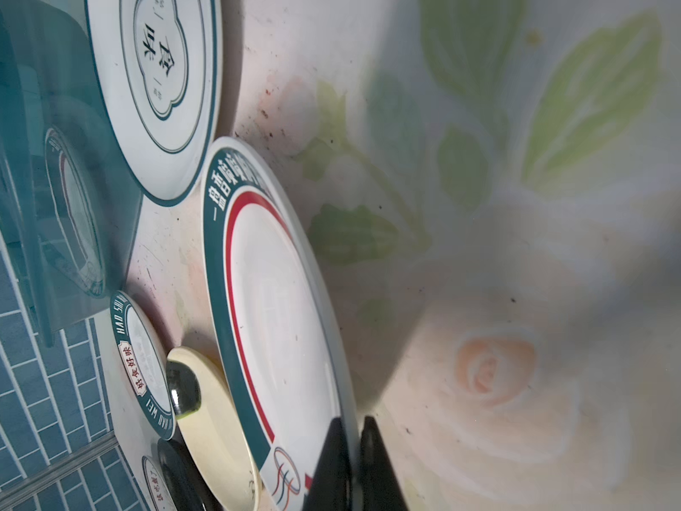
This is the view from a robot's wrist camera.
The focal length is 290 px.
pixel [359, 404] distance to camera (inches) ... 6
which farther pixel [97, 414] vs pixel [597, 50] ... pixel [97, 414]
pixel [332, 461] distance to camera (inches) ... 3
